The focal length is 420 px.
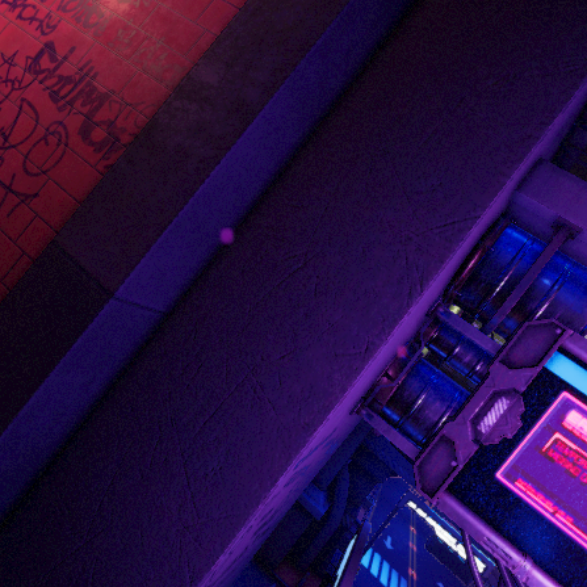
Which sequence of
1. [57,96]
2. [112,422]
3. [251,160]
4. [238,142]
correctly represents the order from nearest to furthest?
[238,142], [251,160], [112,422], [57,96]

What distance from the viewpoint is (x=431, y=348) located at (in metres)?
8.04

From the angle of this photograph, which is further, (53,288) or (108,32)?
(108,32)

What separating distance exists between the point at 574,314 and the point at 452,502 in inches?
131

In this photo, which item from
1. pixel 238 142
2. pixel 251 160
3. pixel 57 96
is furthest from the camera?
pixel 57 96

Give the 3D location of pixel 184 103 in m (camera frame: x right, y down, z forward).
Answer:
(-1.36, -2.41, 5.53)

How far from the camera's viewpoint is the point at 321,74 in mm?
5621

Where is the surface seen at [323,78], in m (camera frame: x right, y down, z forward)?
(0.43, -2.90, 5.71)

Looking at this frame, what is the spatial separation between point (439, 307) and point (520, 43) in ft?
13.2

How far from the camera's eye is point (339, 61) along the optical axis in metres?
5.75

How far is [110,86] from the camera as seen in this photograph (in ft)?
20.9

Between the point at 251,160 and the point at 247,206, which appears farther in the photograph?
the point at 247,206

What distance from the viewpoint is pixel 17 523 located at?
6.18 m

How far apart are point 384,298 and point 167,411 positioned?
335 cm

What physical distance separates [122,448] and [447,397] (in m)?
5.12

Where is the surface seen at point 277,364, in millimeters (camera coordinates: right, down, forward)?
(-188, 956, 5641)

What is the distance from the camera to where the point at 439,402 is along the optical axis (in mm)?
6971

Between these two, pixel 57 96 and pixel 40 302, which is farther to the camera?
pixel 57 96

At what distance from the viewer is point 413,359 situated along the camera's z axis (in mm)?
6987

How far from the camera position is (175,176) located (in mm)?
5313

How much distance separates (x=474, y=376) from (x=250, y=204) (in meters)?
5.16

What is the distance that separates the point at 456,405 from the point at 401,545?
123ft

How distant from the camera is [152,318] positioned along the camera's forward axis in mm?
6043
